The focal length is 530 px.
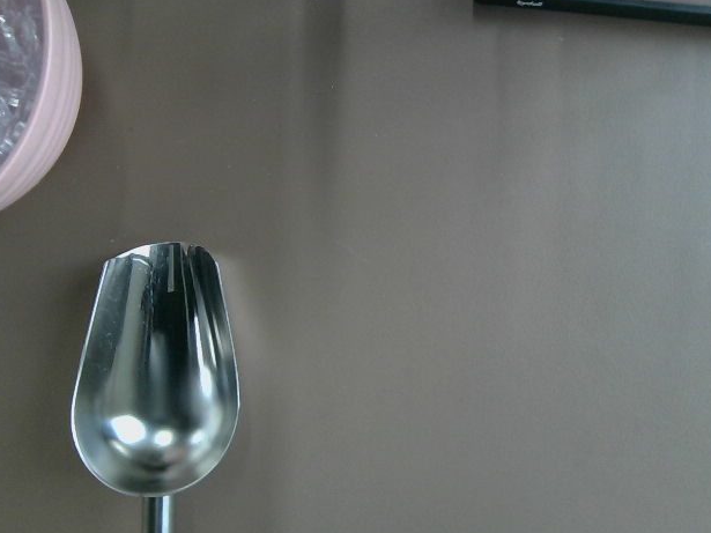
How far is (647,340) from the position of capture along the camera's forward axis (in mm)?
349

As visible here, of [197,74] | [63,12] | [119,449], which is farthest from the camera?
[197,74]

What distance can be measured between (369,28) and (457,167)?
105 millimetres

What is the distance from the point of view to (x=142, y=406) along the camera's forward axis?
324 millimetres

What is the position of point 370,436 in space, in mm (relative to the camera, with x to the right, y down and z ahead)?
(10, 111, 351)

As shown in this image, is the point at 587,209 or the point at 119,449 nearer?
the point at 119,449

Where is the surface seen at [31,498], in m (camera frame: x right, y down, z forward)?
(-0.213, 0.153, 0.352)

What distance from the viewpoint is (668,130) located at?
34.4 centimetres

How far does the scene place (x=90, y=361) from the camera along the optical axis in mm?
319

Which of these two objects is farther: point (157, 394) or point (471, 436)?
point (471, 436)

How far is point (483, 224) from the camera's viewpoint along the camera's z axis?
346mm

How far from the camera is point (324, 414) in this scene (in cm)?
35.0

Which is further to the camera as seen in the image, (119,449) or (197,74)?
(197,74)

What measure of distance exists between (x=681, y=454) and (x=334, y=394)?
233 millimetres

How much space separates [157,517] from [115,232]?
175mm

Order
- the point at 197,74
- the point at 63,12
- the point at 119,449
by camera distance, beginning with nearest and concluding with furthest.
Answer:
the point at 63,12 → the point at 119,449 → the point at 197,74

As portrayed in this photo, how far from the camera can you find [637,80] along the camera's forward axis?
0.342 m

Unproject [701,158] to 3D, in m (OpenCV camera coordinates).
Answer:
(0.224, -0.070, 0.344)

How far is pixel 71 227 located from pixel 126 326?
79mm

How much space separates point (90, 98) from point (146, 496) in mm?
247

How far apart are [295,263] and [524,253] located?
0.149 meters

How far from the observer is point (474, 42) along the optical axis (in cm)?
34.1

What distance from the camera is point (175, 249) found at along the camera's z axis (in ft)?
1.109
